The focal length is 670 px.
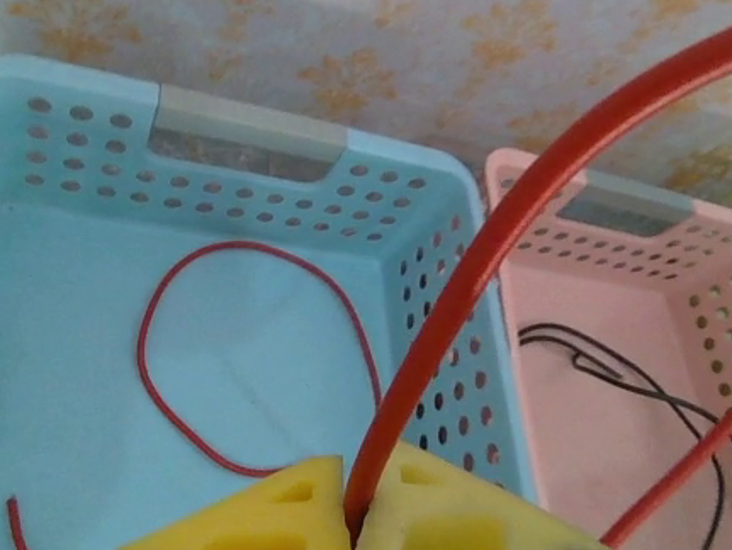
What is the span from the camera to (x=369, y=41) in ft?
1.14

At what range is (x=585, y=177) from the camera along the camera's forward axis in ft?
1.14

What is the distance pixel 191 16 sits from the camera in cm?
31.8

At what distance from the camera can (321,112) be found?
0.39 metres

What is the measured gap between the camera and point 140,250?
0.31 meters

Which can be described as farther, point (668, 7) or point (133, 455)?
point (668, 7)

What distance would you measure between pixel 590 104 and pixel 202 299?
0.27 m

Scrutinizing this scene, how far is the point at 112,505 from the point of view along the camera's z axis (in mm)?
259

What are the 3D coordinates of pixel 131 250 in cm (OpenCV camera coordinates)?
(-10.8, -1.2, 30.7)

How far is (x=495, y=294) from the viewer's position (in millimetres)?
282

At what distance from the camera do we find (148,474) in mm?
270

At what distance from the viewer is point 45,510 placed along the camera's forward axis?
0.816 feet

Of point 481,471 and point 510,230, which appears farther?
point 481,471

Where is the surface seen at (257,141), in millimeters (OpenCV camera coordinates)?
(-45, -56, 275)

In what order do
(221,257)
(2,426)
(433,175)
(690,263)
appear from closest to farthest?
1. (2,426)
2. (433,175)
3. (221,257)
4. (690,263)

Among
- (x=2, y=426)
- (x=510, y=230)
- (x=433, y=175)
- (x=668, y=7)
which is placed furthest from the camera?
(x=668, y=7)

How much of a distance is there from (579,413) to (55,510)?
26.9 centimetres

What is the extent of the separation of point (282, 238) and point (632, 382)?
0.23m

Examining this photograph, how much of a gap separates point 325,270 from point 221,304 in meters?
0.06

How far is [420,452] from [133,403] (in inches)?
8.60

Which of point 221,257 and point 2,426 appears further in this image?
point 221,257

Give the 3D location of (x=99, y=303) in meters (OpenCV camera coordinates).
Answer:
(-0.117, 0.012, 0.291)

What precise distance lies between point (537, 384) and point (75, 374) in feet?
0.78
